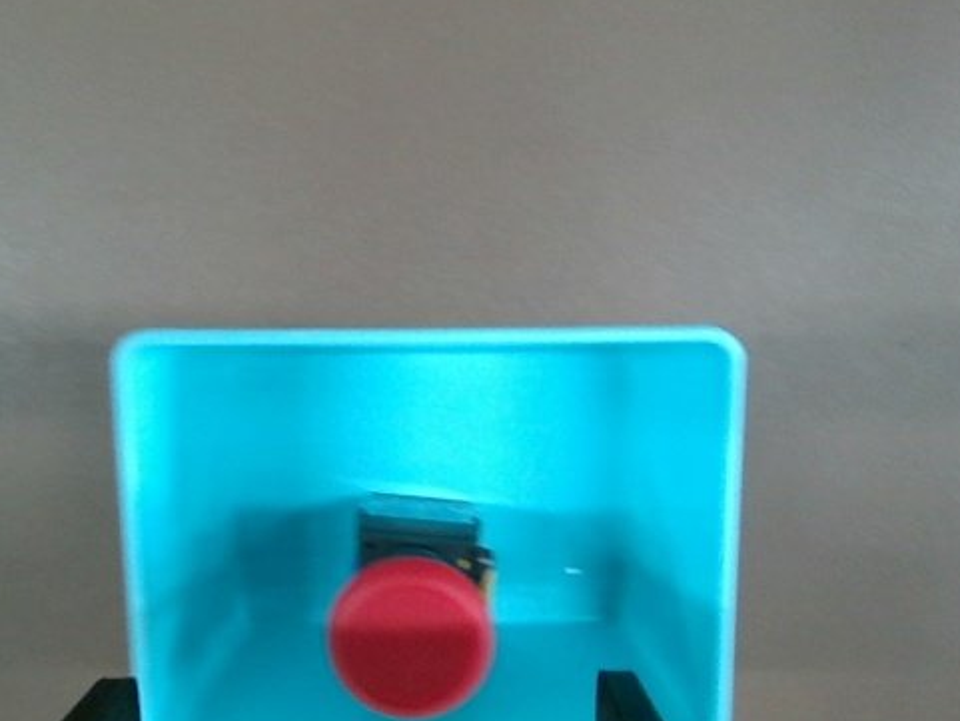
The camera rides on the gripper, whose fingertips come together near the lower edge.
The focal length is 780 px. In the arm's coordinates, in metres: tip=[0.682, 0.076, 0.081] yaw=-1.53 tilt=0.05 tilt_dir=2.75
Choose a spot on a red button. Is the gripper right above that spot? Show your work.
Red button: pixel (412, 632)
Where the gripper would land: (380, 644)
Offset right in the picture ≈ 0.007 m
Offset up in the picture ≈ 0.003 m
Picture right, in the arm's axes = (cos(yaw), sin(yaw)) = (cos(-1.53), sin(-1.53)) = (0.041, -0.999)
Picture up, in the arm's axes = (-sin(yaw), cos(yaw)) = (0.999, 0.041)
Move = offset right * picture right + offset up * picture up = 0.007 * (0.041, -0.999) + 0.003 * (0.999, 0.041) = (0.003, -0.007) m
Goal = tip + move = (0.682, 0.076) + (0.003, -0.007) = (0.685, 0.069) m
Distance to move = sqrt(0.003^2 + (-0.007)^2) = 0.008 m
Lined up (within 0.02 m)? 0.008 < 0.02, so yes
